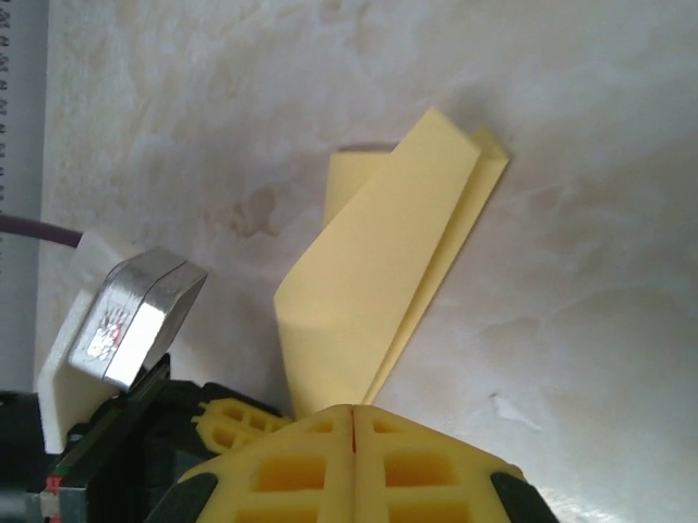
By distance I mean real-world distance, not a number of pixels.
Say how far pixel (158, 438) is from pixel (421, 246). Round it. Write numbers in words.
twelve centimetres
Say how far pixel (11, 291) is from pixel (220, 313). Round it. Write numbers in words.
fifty-four centimetres
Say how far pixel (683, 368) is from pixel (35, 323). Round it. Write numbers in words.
seventy-seven centimetres
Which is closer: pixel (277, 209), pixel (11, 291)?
pixel (277, 209)
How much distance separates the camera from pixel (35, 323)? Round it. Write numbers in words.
sixty-three centimetres
